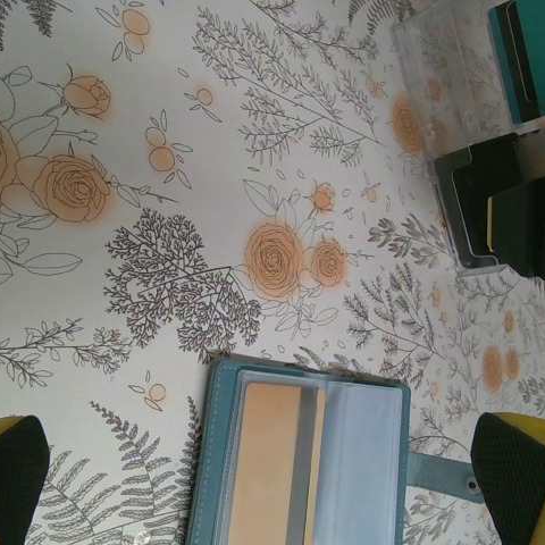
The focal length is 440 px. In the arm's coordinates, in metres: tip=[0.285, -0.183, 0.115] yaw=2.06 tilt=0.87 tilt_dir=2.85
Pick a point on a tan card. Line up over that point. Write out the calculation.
Tan card: pixel (270, 454)
Spot straight below the gripper: (92, 390)
Error right in the picture: about 0.082 m
Error up in the picture: about -0.037 m
Picture right, in the arm's axes = (cos(yaw), sin(yaw)) = (cos(2.06), sin(2.06)) = (-0.470, 0.883)
Picture up, in the arm's axes = (-sin(yaw), cos(yaw)) = (-0.883, -0.470)
Move = error right * picture right + error up * picture up = 0.082 * (-0.470, 0.883) + (-0.037) * (-0.883, -0.470) = (-0.006, 0.090) m
New position = tip + move = (0.285, -0.183) + (-0.006, 0.090) = (0.279, -0.093) m
Distance to move = sqrt((-0.006)^2 + 0.090^2) = 0.090 m
Lined up before the move (within 0.02 m)? 0.090 >= 0.02, so no
